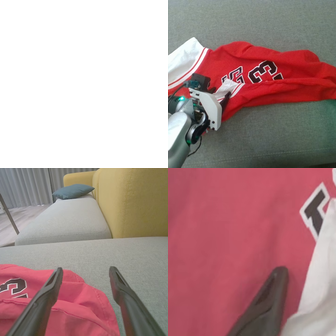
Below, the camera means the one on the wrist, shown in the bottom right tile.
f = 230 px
Question: Estimate the camera's range to the spot at pixel x=215, y=195.
Answer: approximately 12.3 centimeters

Question: What's the as-the-crow-flies distance from the spot at pixel x=266, y=235 to the spot at pixel x=200, y=254?
Answer: approximately 3.0 centimeters

Question: How far off is the spot at pixel x=292, y=223 from whoever took this picture?
Answer: approximately 11.2 centimeters

